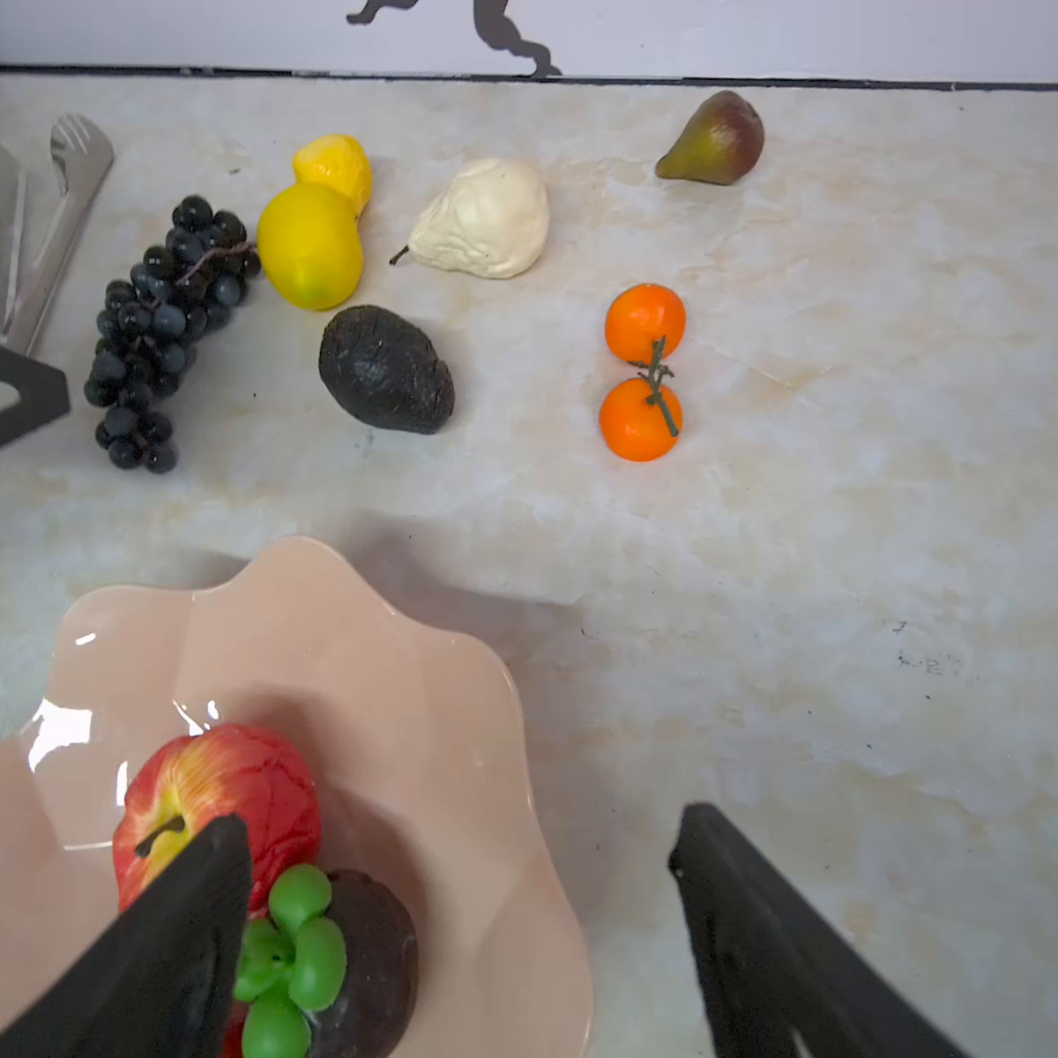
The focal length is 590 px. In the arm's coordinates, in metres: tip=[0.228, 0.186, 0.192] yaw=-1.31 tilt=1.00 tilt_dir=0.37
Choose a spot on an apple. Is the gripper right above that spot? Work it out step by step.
Apple: pixel (226, 787)
Spot straight below the gripper: (514, 856)
Offset right in the picture ≈ -0.097 m
Offset up in the picture ≈ 0.020 m
Picture right, in the arm's axes = (cos(yaw), sin(yaw)) = (cos(-1.31), sin(-1.31)) = (0.258, -0.966)
Picture up, in the arm's axes = (-sin(yaw), cos(yaw)) = (0.966, 0.258)
Move = offset right * picture right + offset up * picture up = -0.097 * (0.258, -0.966) + 0.020 * (0.966, 0.258) = (-0.006, 0.099) m
New position = tip + move = (0.228, 0.186) + (-0.006, 0.099) = (0.222, 0.285) m
Distance to move = sqrt((-0.006)^2 + 0.099^2) = 0.099 m
Lined up (within 0.02 m)? 0.099 >= 0.02, so no
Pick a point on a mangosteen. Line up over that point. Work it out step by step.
Mangosteen: pixel (362, 944)
Spot straight below the gripper: (514, 856)
Offset right in the picture ≈ -0.050 m
Offset up in the picture ≈ -0.023 m
Picture right, in the arm's axes = (cos(yaw), sin(yaw)) = (cos(-1.31), sin(-1.31)) = (0.258, -0.966)
Picture up, in the arm's axes = (-sin(yaw), cos(yaw)) = (0.966, 0.258)
Move = offset right * picture right + offset up * picture up = -0.050 * (0.258, -0.966) + (-0.023) * (0.966, 0.258) = (-0.035, 0.042) m
New position = tip + move = (0.228, 0.186) + (-0.035, 0.042) = (0.193, 0.228) m
Distance to move = sqrt((-0.035)^2 + 0.042^2) = 0.055 m
Already lined up (within 0.02 m)? 0.055 >= 0.02, so no
